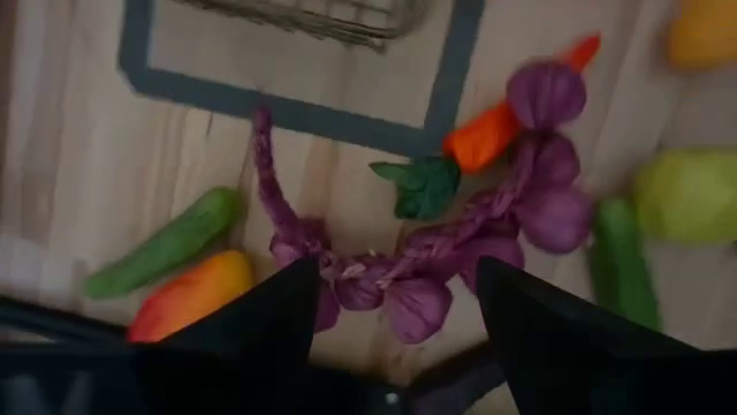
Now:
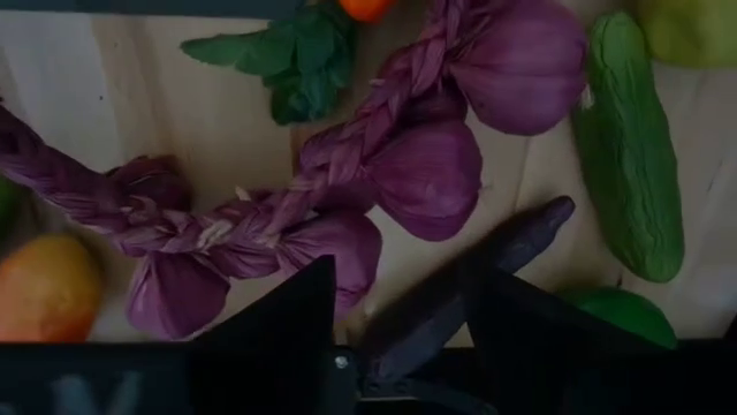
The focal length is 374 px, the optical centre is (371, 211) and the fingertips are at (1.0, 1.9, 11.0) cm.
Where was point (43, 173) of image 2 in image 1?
[280, 212]
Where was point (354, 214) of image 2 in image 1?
[438, 281]
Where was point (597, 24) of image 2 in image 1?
[603, 202]
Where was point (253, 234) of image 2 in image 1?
[378, 276]
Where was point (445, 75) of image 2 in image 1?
[510, 211]
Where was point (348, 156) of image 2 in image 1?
[446, 243]
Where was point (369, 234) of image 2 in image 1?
[448, 293]
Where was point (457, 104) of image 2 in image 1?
[514, 227]
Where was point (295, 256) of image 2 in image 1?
[400, 295]
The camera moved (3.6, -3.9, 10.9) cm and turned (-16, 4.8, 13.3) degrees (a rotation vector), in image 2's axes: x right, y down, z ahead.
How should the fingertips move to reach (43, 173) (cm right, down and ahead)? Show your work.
Same point in image 1: (280, 212)
Lens distortion: small
Without the rotation = (280, 212) rotated by (16, -4.8, -13.3) degrees = (233, 131)
Disparity in x = 233 − 43 = 190 px
Pixels from centre = 233 − 371 = -138 px
Depth = (focal length × move right − pixels from centre × move ahead) ÷ disparity = (374 × 3.6 − (-138) × 10.9) ÷ 190 = (1346.4 − (-1504.2)) ÷ 190 = 2850.6 ÷ 190 = 15.0 cm
Right of the camera = (x − centre x) × depth ÷ focal length = (43 − 371) × 15.0 ÷ 374 = -13.2 cm
Down from the camera = (y − centre y) × depth ÷ focal length = (173 − 211) × 15.0 ÷ 374 = -1.5 cm
From the fingertips = (right, down, depth) − fingertips = (-13.2, -1.5, 15.0) − (1.0, 1.9, 11.0) = (-14.2, -3.4, 4.0) cm
Between the fingers? no
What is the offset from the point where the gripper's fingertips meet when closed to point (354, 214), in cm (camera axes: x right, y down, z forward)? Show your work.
Same point in image 1: (438, 281)
Lens distortion: small
Without the rotation = (438, 281) rotated by (16, -4.8, -13.3) degrees = (408, 163)
Disparity in x = 408 − 354 = 54 px
Pixels from centre = 408 − 371 = 37 px
Depth = (focal length × move right − pixels from centre × move ahead) ÷ disparity = (374 × 3.6 − 37 × 10.9) ÷ 54 = (1346.4 − 403.3) ÷ 54 = 943.1 ÷ 54 = 17.5 cm
Right of the camera = (x − centre x) × depth ÷ focal length = (354 − 371) × 17.5 ÷ 374 = -0.8 cm
Down from the camera = (y − centre y) × depth ÷ focal length = (214 − 211) × 17.5 ÷ 374 = 0.1 cm
From the fingertips = (right, down, depth) − fingertips = (-0.8, 0.1, 17.5) − (1.0, 1.9, 11.0) = (-1.8, -1.8, 6.5) cm
Between the fingers? no
